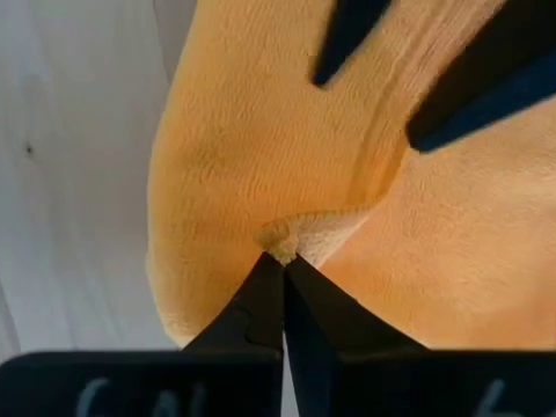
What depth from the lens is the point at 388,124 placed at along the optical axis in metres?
0.162

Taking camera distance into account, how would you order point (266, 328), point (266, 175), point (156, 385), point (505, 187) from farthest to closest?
point (505, 187)
point (266, 175)
point (266, 328)
point (156, 385)

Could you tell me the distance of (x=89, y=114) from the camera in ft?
0.508

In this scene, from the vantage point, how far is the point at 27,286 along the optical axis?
0.539 ft

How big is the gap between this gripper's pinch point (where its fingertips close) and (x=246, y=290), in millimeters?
34

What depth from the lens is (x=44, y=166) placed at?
0.513 ft

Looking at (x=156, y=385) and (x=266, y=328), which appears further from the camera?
(x=266, y=328)

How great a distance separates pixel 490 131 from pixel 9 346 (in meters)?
0.240

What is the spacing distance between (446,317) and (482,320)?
0.062 ft

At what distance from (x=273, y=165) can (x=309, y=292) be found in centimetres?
8.0

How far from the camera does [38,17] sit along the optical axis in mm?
147

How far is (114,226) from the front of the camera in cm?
16.4

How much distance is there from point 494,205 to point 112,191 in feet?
0.559

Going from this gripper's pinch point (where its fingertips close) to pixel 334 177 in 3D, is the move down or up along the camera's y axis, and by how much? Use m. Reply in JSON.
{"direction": "up", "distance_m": 0.032}

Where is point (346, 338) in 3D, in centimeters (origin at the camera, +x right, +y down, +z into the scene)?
(1.1, 2.1, 6.1)

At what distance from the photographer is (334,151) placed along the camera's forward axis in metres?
0.159

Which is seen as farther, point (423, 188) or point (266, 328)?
point (423, 188)

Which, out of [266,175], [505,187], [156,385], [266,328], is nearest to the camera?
[156,385]

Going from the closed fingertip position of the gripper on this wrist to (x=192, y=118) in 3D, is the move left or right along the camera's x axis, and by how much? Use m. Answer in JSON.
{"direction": "left", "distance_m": 0.037}

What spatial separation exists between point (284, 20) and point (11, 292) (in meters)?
0.171

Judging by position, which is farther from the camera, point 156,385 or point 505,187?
point 505,187

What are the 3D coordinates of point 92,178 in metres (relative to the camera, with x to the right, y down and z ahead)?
(-0.082, -0.013, 0.159)

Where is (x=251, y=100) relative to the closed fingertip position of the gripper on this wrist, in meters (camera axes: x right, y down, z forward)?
(-0.013, -0.063, 0.041)

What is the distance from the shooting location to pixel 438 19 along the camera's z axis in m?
0.159

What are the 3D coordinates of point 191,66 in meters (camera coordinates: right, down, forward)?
(-0.035, -0.058, 0.150)

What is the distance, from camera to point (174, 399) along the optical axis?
1.33 inches

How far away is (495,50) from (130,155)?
13.6cm
